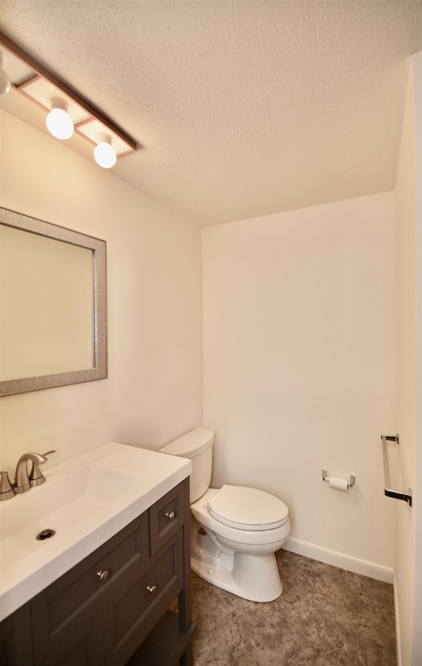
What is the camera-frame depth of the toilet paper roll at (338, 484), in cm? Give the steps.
Edge pixels: (328, 482), (348, 485)
Physical size across the view ≈ 13.0 cm
Size in the image = √((348 - 328)² + (485 - 482)²) = 20 px
Focal length ≈ 290 px
Distance from the camera = focal length · physical size / size in the image = 290 · 13.0 / 20 = 188.5 cm
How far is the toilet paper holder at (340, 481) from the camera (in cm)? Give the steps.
Edge pixels: (321, 477), (354, 484)
Physical size across the view ≈ 20.9 cm
Size in the image = √((354 - 321)² + (484 - 477)²) = 34 px
Distance from the camera = focal length · physical size / size in the image = 290 · 20.9 / 34 = 178.3 cm
